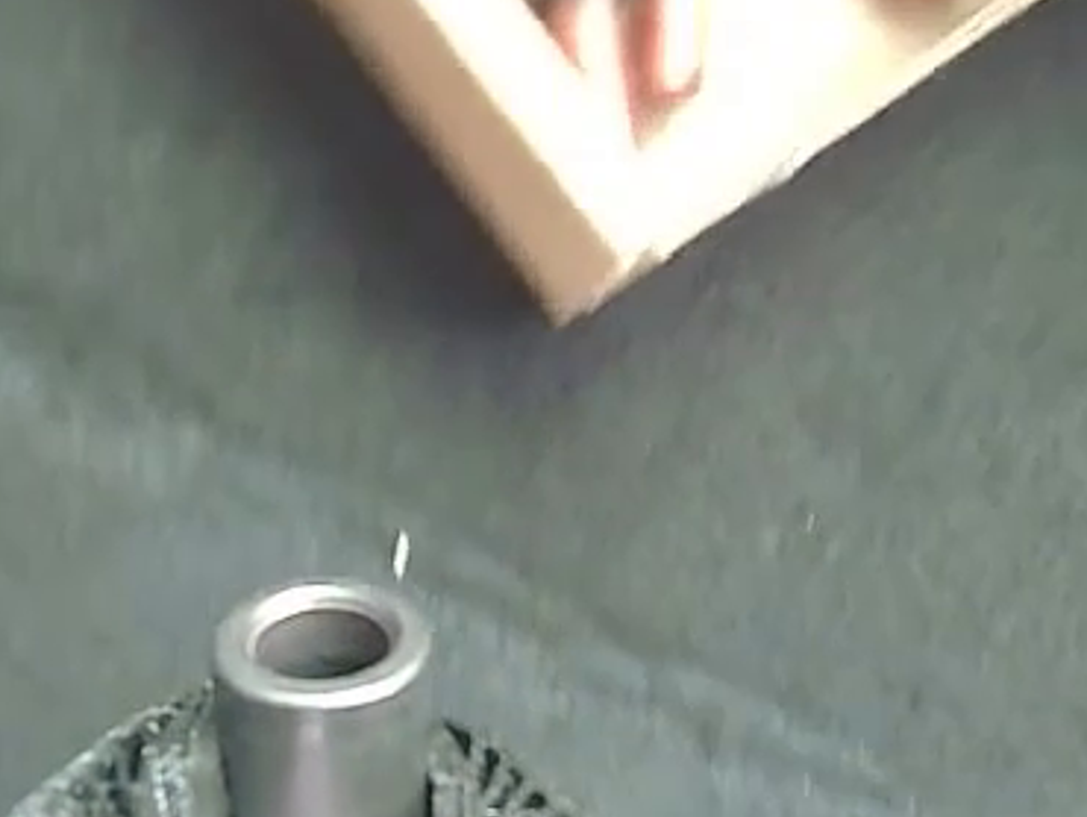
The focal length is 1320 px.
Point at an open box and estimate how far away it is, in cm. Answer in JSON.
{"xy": [433, 69], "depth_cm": 16.7}
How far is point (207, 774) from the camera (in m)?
0.122
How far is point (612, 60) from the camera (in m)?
0.183
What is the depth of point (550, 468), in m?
0.192
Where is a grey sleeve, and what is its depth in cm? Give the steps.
Location: (315, 774)
Edge pixels: (230, 800), (429, 787)
Size in pixels = √((429 - 230)² + (800 - 787)²) = 199 px
True size ≈ 1.8 cm
Distance from the camera = focal length · true size / size in pixels = 1320 · 1.8 / 199 = 11.9 cm
